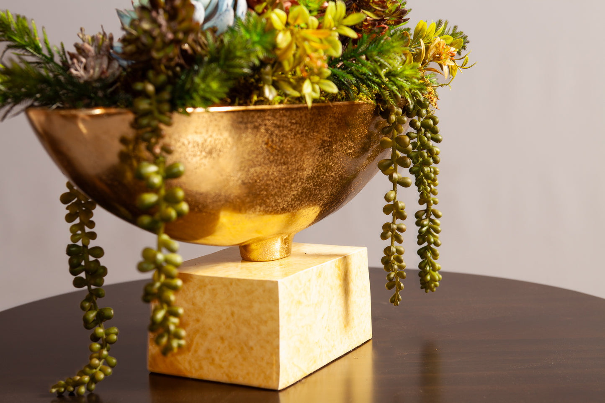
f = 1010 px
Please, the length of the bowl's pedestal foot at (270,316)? 9.0 inches.
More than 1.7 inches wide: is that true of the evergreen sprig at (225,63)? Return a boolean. True
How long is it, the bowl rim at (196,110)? 11.9 inches.
